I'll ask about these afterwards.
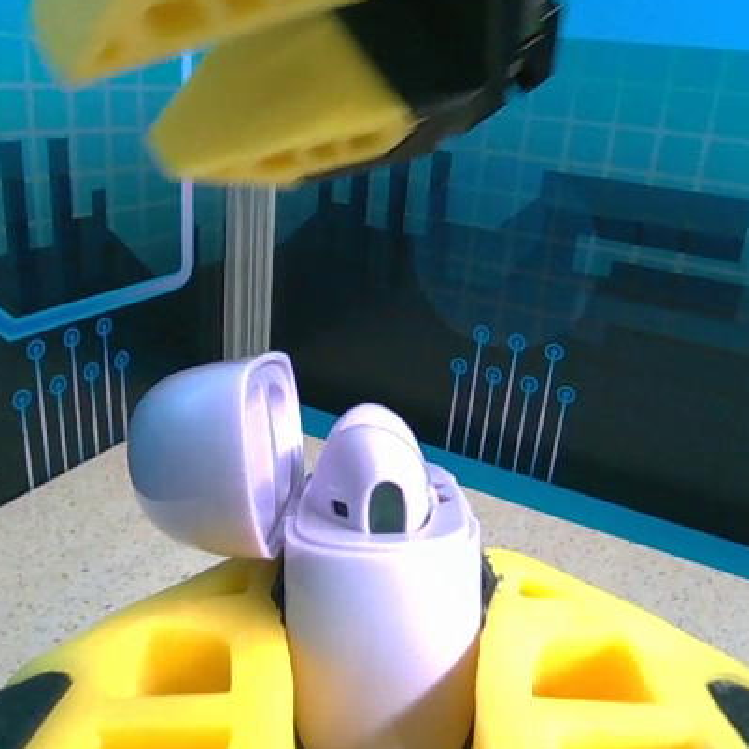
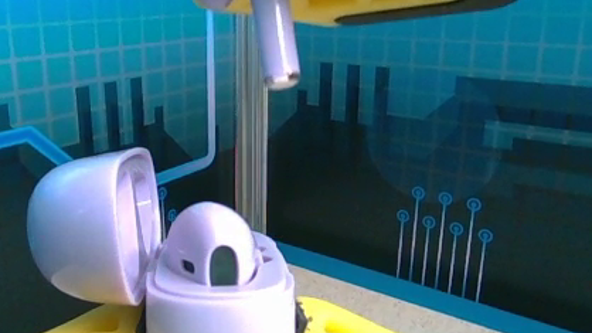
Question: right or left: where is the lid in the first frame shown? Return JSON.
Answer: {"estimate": "left"}

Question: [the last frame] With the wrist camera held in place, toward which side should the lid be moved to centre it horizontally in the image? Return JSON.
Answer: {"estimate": "right"}

